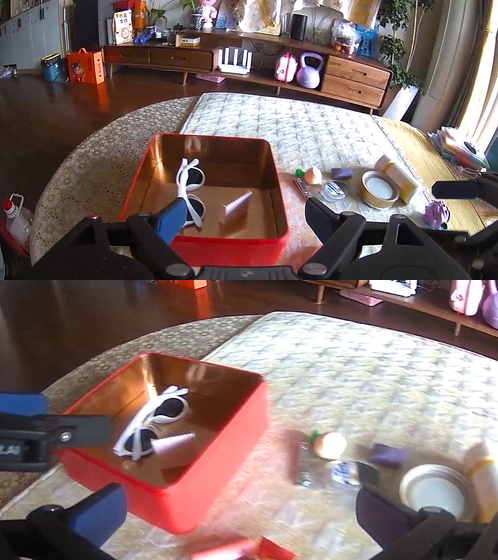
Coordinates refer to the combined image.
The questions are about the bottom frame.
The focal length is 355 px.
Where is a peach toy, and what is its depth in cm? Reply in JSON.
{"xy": [329, 445], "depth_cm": 34.8}
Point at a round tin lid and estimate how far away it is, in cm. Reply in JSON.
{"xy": [436, 492], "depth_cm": 28.4}
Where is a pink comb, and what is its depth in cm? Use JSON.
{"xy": [175, 445], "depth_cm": 33.8}
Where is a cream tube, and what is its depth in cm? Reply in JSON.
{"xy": [485, 480], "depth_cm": 26.3}
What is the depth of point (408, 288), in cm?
158.9
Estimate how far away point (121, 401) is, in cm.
44.1
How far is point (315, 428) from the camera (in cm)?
40.2
